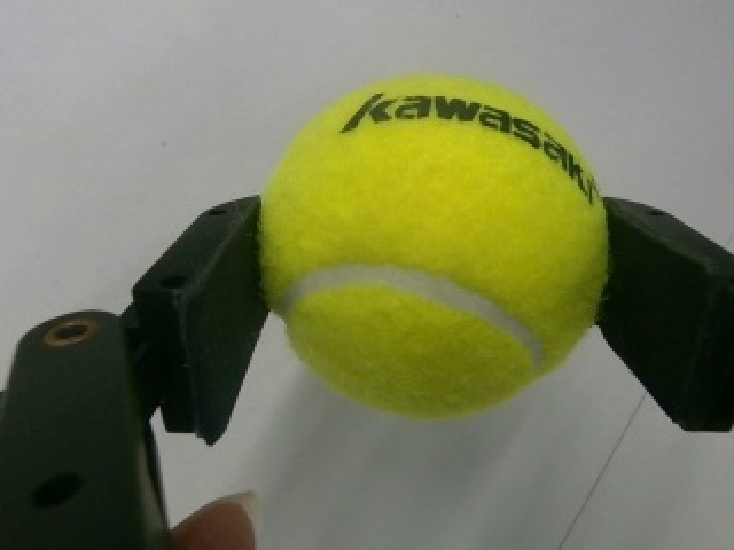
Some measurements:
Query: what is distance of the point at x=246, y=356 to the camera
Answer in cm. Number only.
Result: 10.0
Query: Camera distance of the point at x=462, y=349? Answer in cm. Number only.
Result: 8.7
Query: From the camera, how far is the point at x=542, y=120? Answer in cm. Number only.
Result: 9.3
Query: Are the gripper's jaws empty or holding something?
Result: They are holding something.
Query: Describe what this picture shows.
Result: A bright yellow tennis ball with black Kawasaki lettering is held between two black gripper jaws, with a fingertip visible at the bottom edge.
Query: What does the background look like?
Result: It is a plain, pale grey-white surface with a thin dark line on the right.
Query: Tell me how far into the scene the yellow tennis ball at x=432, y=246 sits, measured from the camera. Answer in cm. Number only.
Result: 8.1
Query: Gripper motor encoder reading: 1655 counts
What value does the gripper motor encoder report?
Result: The gripper motor encoder reports 1655 counts.
